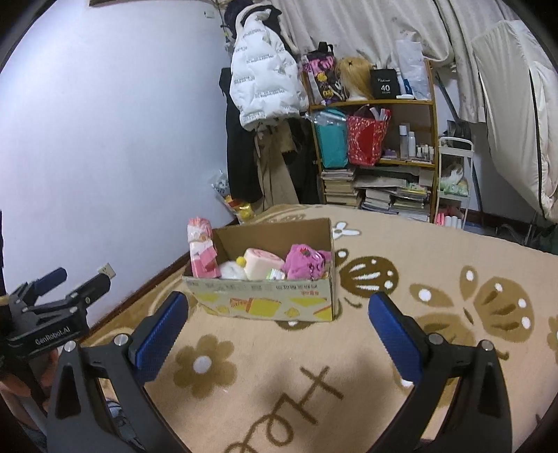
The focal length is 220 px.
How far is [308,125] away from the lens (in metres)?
1.25

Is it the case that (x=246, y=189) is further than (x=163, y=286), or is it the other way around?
(x=246, y=189)

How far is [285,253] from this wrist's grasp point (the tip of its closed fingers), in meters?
0.31

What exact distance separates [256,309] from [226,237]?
17.6 centimetres

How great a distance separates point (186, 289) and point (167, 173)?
2.943ft

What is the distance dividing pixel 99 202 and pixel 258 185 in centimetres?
93.3

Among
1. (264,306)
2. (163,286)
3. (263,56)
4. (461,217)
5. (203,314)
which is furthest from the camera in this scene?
(461,217)

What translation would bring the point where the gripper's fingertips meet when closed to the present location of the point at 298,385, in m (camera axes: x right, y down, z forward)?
(0.026, 0.179, 0.114)

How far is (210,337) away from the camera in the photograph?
34.0cm

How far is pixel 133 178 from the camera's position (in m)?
0.95

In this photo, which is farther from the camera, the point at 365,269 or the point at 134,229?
the point at 134,229

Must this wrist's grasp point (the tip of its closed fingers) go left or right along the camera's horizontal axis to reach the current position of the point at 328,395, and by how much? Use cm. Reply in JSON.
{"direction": "right", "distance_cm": 6.5}

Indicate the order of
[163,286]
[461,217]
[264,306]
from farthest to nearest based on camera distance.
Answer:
[461,217] → [163,286] → [264,306]

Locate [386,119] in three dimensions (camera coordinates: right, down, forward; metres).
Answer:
(0.517, -0.538, 0.836)

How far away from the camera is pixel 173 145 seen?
42.75 inches

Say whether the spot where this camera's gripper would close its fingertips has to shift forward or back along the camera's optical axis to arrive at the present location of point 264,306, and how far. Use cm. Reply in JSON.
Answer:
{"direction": "forward", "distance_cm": 19.6}

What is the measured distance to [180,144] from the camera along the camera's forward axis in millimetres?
1118

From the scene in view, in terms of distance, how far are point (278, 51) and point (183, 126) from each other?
700 mm

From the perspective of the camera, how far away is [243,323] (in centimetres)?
35.8

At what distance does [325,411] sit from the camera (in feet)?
0.66

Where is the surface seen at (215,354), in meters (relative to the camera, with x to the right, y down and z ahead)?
(-0.107, 0.207, 0.306)

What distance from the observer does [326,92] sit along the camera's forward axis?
95.6 cm

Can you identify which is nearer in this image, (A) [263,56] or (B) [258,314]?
(B) [258,314]

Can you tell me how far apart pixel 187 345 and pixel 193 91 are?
4.521ft

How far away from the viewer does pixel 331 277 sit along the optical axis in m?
0.27

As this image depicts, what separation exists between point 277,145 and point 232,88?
442 millimetres

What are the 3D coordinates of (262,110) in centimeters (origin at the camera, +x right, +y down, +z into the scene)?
(-7.6, -53.7, 84.8)
